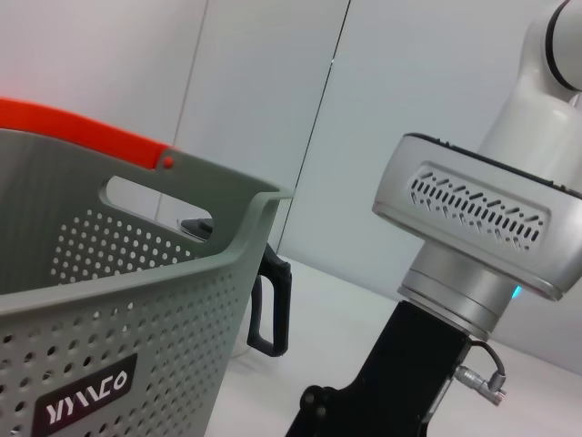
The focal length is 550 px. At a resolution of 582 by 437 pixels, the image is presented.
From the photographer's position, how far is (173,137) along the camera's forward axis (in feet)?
2.119

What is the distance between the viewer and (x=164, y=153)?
439 millimetres

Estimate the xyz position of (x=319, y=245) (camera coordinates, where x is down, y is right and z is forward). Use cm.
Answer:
(4.0, 6.0, 96.2)

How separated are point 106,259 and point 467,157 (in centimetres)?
30.1

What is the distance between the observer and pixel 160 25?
1.886 ft

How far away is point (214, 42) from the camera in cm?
66.0

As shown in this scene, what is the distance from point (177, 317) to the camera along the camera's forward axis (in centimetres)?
28.7

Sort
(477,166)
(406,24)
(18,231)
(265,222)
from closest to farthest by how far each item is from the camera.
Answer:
1. (477,166)
2. (265,222)
3. (18,231)
4. (406,24)

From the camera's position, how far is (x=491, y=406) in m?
0.605

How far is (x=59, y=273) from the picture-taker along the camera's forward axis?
47.2 cm

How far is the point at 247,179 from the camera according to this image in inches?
15.77

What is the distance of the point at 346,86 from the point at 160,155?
1.824 ft

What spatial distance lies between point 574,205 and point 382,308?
1.957ft

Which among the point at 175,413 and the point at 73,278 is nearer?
the point at 175,413

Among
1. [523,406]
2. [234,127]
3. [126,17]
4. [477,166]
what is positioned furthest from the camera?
[234,127]

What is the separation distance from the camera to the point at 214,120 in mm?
707

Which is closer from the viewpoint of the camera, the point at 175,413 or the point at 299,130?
the point at 175,413

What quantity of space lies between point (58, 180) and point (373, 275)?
0.581 meters

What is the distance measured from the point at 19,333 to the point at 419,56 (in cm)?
80.2

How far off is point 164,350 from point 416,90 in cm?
70.7

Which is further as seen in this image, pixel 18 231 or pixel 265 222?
pixel 18 231

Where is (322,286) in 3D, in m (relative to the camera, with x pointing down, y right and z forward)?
(0.101, 0.058, 0.868)

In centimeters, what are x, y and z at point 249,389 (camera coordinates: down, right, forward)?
(14.8, -3.2, 49.3)
